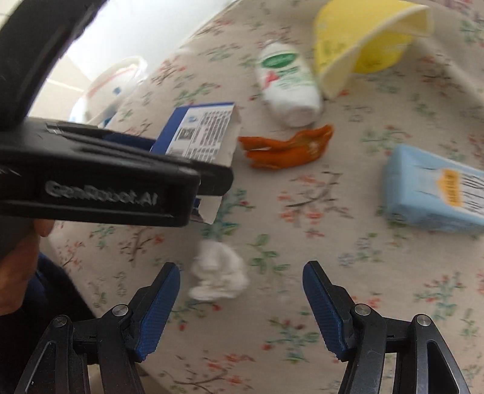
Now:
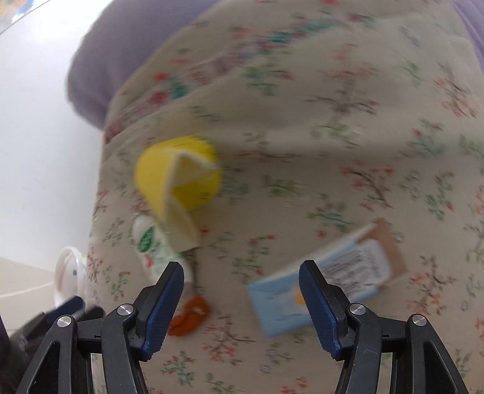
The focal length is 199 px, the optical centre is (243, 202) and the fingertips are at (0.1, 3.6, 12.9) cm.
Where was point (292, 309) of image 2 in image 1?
[433, 190]
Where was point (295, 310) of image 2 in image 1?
[435, 192]
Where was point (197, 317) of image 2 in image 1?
[304, 155]
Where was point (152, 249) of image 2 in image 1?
[282, 69]
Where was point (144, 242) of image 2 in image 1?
[277, 60]
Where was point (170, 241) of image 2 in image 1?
[313, 72]
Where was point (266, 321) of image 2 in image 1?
[407, 186]
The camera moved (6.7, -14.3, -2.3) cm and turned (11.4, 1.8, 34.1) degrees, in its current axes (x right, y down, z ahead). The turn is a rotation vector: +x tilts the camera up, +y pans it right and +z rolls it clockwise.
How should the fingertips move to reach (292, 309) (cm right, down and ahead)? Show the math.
In image 1: (433, 190)
Lens distortion: too large to triangulate
Depth ≈ 12.5 cm
Right of the camera ≈ 3.5 cm
Down from the camera ≈ 7.7 cm
From the fingertips = (right, down, depth) - fingertips = (3.5, 7.7, 12.5) - (0.1, 3.6, 12.9) = (3.4, 4.1, -0.4) cm
Between the fingers? no
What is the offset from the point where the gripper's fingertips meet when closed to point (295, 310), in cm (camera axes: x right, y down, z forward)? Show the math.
In image 1: (435, 192)
Lens distortion: too large to triangulate
Depth ≈ 12.4 cm
Right of the camera ≈ 3.7 cm
Down from the camera ≈ 7.7 cm
From the fingertips = (right, down, depth) - fingertips = (3.7, 7.7, 12.4) - (0.1, 3.6, 12.9) = (3.6, 4.1, -0.5) cm
Between the fingers? no
